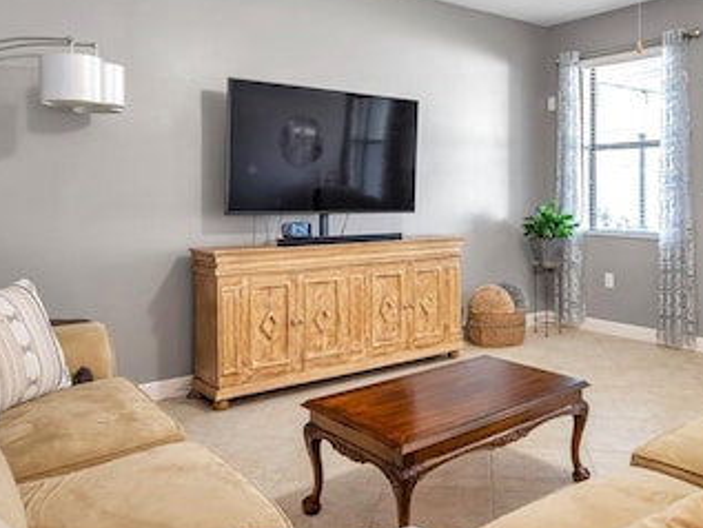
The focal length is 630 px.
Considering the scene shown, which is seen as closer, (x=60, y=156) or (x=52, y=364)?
(x=52, y=364)

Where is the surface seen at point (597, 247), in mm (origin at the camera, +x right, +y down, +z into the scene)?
(2055, -144, 5054)

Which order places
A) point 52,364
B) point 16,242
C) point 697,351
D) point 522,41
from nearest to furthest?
point 52,364
point 16,242
point 697,351
point 522,41

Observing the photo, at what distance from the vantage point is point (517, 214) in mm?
5344

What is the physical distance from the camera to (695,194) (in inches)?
170

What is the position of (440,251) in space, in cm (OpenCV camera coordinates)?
(63, -10, 435)

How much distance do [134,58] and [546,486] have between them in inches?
118

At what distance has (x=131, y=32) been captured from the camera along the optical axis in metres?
3.52

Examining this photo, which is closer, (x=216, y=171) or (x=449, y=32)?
(x=216, y=171)

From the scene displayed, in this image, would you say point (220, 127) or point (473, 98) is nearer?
point (220, 127)

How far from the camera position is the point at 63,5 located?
3.34 meters

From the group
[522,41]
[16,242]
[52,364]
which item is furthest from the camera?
[522,41]

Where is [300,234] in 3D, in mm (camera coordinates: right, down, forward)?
(-302, -204, 4025)

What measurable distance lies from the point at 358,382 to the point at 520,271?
2047 millimetres

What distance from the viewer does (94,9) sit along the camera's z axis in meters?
3.42

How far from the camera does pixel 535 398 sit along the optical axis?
230cm

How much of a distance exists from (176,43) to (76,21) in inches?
20.3

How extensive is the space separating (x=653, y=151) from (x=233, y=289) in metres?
3.39

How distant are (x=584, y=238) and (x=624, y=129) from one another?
964 millimetres

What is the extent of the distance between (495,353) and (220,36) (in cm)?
285

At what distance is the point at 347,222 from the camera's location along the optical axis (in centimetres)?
443

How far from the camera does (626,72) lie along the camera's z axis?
483 cm

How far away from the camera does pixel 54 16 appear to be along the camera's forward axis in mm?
3330
